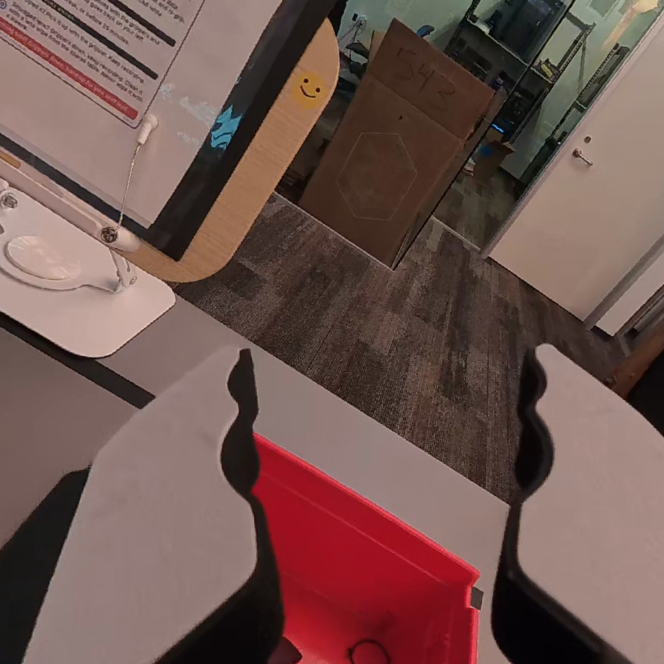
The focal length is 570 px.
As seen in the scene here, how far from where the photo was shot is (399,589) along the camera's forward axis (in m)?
0.433

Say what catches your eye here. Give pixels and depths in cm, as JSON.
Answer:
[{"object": "red bin", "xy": [377, 545], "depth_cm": 42.1}, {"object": "document stand", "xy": [28, 266], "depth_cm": 57.7}]

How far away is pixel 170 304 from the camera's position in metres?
0.652

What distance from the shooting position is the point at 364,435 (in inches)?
25.42

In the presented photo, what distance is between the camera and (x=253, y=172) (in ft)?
1.495

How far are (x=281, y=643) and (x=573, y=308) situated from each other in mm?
4173

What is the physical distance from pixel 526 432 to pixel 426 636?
378mm

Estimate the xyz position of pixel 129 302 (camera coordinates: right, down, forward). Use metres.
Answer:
(-0.204, -0.027, 0.619)

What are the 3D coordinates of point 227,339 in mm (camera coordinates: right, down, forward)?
(-112, 12, 657)

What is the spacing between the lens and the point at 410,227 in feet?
9.361

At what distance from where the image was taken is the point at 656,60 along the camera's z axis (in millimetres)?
3343

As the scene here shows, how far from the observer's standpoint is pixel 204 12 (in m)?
0.437

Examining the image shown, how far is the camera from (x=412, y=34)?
249.8cm
